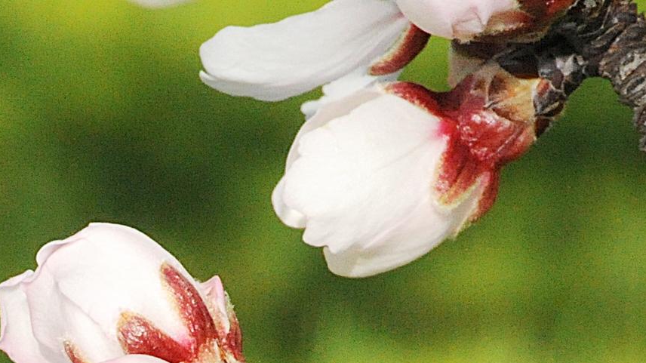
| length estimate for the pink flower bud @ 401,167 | 0.014m |
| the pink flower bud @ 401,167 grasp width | 0.008m |
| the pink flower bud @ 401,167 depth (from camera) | 0.117m |
